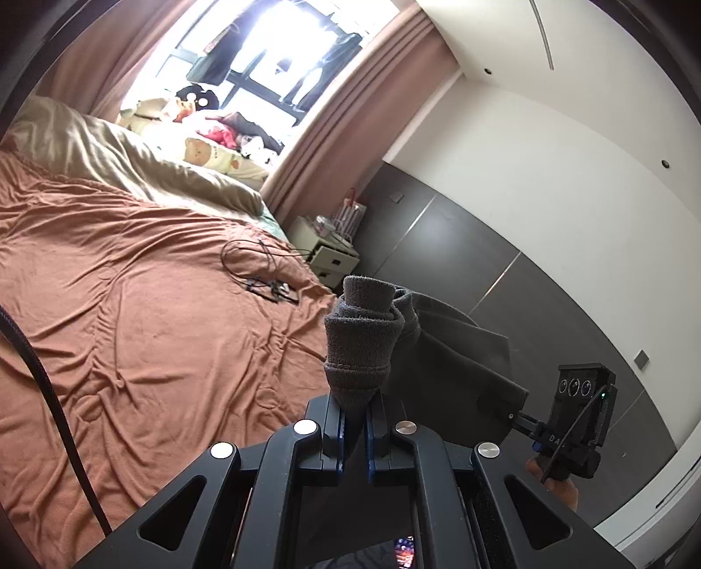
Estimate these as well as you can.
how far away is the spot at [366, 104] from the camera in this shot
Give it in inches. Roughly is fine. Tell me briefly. The camera sees the spot at [366, 104] at a depth of 56 inches.
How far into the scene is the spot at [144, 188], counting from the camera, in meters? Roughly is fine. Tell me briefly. The estimated depth of the spot at [144, 188] from the camera is 0.73 meters.
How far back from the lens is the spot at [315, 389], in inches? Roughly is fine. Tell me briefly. The spot at [315, 389] has a depth from the camera of 24 inches.
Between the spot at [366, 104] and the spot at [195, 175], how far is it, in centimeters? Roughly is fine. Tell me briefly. The straight-line distance between the spot at [195, 175] and the spot at [366, 104] is 120 centimeters.
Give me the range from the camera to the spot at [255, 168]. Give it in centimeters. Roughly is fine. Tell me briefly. The camera sees the spot at [255, 168] at a depth of 152 centimeters.
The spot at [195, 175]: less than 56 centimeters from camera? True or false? False.
